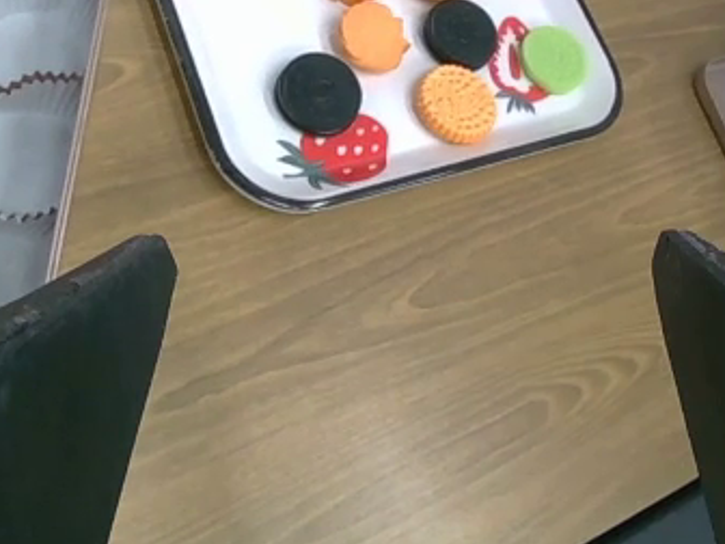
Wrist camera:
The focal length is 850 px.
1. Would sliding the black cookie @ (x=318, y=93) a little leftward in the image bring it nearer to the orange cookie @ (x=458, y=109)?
No.
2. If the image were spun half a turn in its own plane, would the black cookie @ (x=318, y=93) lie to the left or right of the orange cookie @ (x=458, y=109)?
Right.
